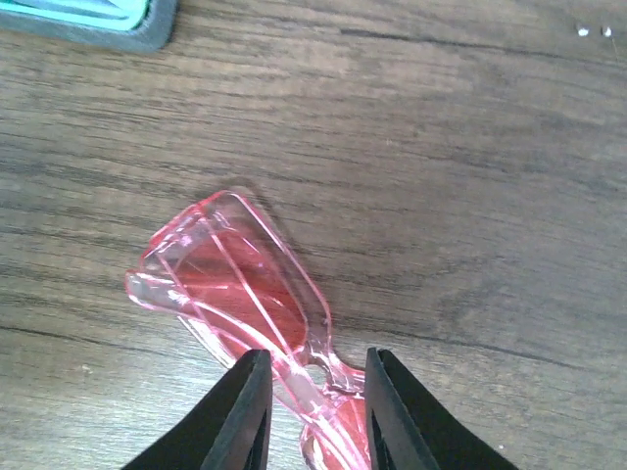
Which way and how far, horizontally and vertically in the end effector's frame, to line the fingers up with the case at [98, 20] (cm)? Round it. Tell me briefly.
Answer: It's 7 centimetres left and 8 centimetres up.
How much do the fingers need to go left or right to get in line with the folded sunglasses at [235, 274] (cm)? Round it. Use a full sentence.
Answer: The left/right displacement of the folded sunglasses at [235, 274] relative to the tool tip is 3 centimetres left.
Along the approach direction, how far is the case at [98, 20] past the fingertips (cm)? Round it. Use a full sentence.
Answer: The along-axis distance from the fingertips to the case at [98, 20] works out to 6 centimetres.
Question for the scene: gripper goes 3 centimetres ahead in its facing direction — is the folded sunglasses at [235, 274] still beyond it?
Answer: yes
